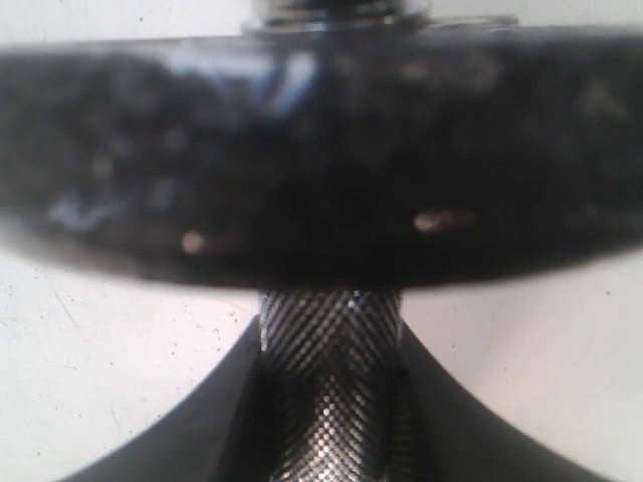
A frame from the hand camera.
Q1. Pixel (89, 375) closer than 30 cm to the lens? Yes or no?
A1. Yes

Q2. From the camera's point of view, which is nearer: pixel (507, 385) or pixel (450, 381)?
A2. Pixel (450, 381)

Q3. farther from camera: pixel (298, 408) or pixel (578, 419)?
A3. Pixel (578, 419)

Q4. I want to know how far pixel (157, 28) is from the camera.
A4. 16.7 cm

